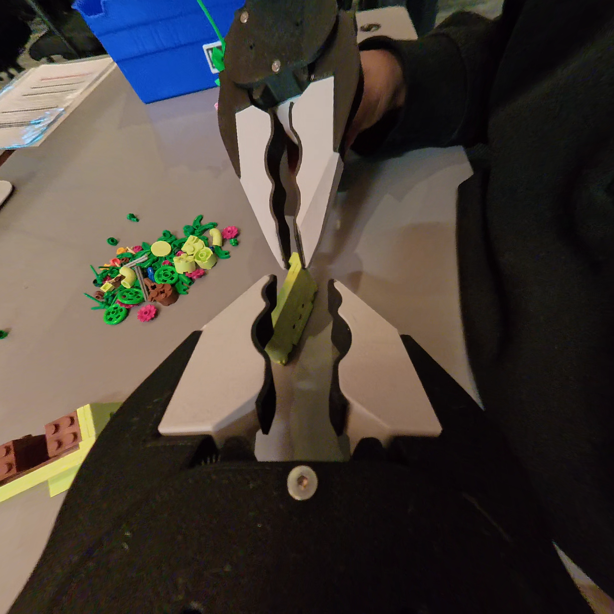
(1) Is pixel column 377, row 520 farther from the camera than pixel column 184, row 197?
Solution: No
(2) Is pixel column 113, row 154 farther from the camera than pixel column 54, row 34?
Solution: No
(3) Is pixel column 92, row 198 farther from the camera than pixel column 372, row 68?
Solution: Yes
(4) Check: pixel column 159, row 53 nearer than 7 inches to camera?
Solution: No
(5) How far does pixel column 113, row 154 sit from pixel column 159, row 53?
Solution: 5.8 inches
